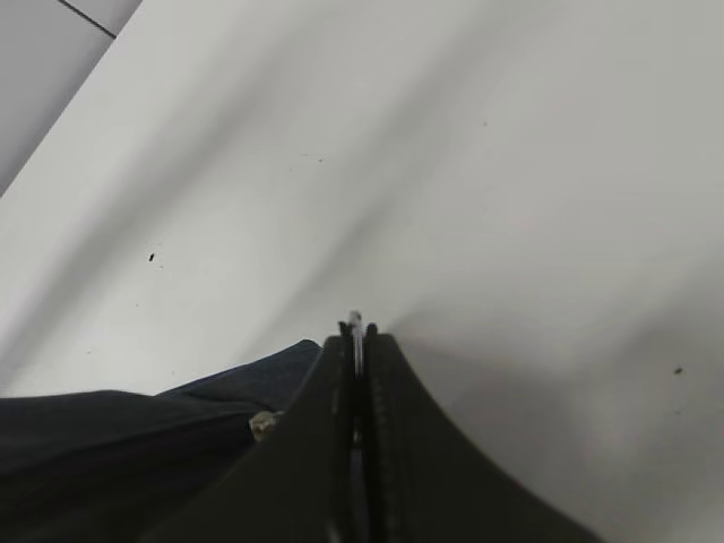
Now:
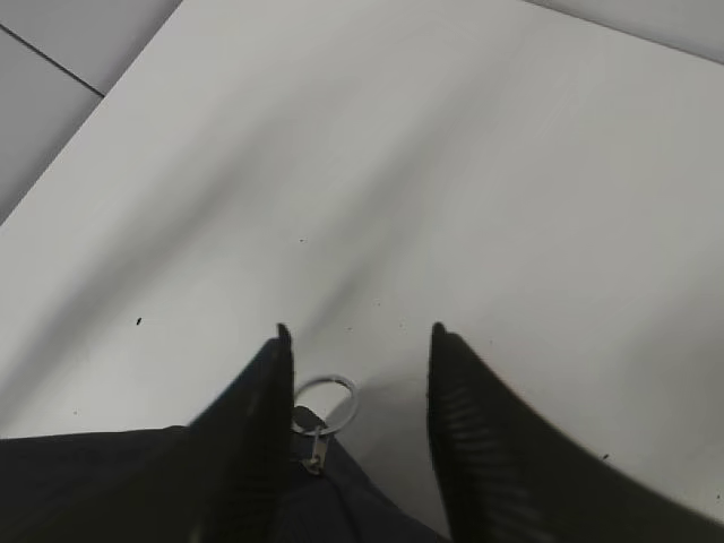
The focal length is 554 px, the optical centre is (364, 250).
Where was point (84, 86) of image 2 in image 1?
[97, 28]
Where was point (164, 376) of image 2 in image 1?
[178, 309]
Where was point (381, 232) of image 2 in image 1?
[404, 145]
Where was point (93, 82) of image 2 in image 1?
[105, 22]
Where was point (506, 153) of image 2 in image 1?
[544, 46]
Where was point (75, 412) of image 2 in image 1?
[90, 350]
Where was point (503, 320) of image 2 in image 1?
[541, 227]
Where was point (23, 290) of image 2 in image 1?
[39, 235]
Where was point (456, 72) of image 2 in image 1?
out of view
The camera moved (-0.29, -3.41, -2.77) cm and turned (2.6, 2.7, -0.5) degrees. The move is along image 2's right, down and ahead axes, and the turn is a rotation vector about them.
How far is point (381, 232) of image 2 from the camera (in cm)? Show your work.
Match in image 1: (404, 145)
Lens distortion: small
With the camera's turn undone = (404, 145) rotated by (-2.6, -2.7, 0.5) degrees = (378, 171)
Shift in y = 171 - 232 = -61 px
Pixels from centre = 171 - 250 = -79 px
Depth = (focal length · move down - pixels from centre · move ahead) / shift = (554 · (-3.41) - (-79) · (-2.77)) / (-61) = (-1889.14 - 218.83) / (-61) = -2107.97 / (-61) = 34.6 cm
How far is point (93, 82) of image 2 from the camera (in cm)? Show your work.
Match in image 1: (105, 22)
Lens distortion: small
With the camera's turn undone = (105, 22) rotated by (-2.6, -2.7, 0.5) degrees = (79, 44)
Shift in y = 44 - 82 = -38 px
Pixels from centre = 44 - 250 = -206 px
Depth = (focal length · move down - pixels from centre · move ahead) / shift = (554 · (-3.41) - (-206) · (-2.77)) / (-38) = (-1889.14 - 570.62) / (-38) = -2459.76 / (-38) = 64.7 cm
